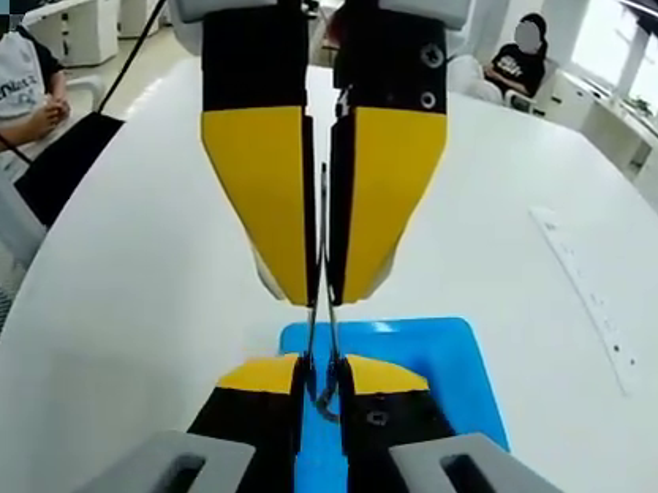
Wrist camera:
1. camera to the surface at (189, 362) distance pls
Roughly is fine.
~206mm
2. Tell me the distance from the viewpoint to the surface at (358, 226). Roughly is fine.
~75mm
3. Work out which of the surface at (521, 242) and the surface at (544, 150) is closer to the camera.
The surface at (521, 242)
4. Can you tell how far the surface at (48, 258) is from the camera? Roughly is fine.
~224mm
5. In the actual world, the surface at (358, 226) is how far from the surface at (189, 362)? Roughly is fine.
~186mm
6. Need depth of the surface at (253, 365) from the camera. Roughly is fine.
~98mm
